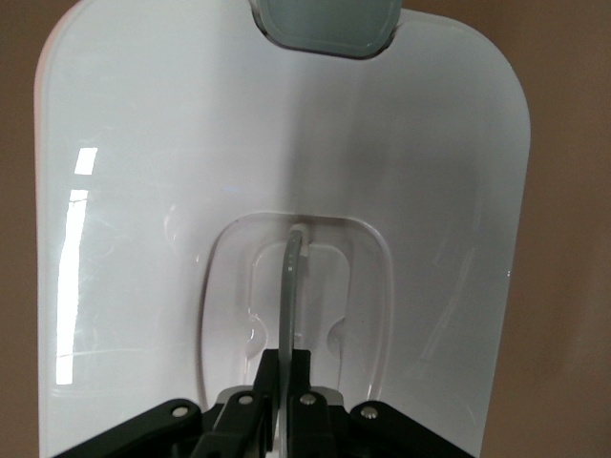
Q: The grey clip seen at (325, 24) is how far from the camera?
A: Roughly 179 mm from the viewpoint.
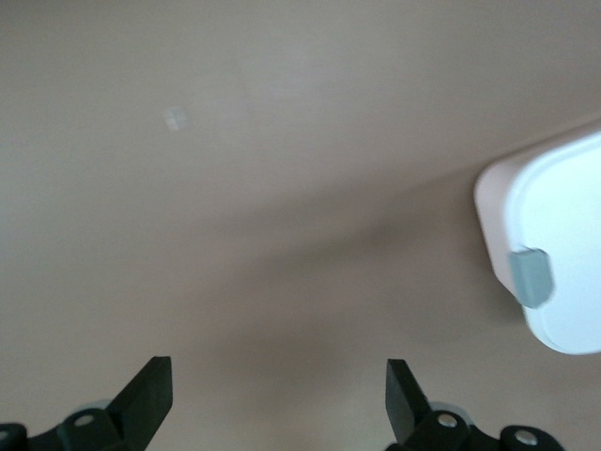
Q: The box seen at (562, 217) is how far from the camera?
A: Roughly 366 mm from the viewpoint.
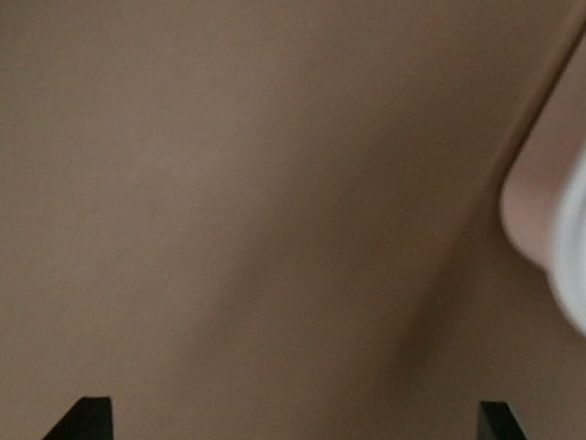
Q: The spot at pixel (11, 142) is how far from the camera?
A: Roughly 380 mm from the viewpoint.
